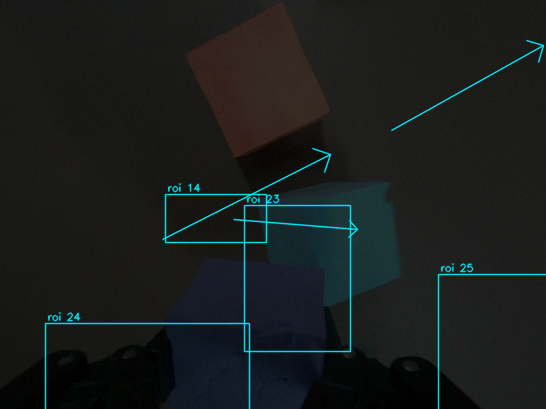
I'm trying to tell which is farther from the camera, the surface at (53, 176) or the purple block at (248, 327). surface at (53, 176)
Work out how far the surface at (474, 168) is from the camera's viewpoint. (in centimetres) 23.7
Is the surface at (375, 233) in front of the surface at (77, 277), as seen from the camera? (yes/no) Yes
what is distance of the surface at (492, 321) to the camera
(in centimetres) 25.6
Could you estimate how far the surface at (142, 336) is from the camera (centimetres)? 27.2
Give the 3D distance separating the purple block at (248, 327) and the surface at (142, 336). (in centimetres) 19.0
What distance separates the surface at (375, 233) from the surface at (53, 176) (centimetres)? 24.0
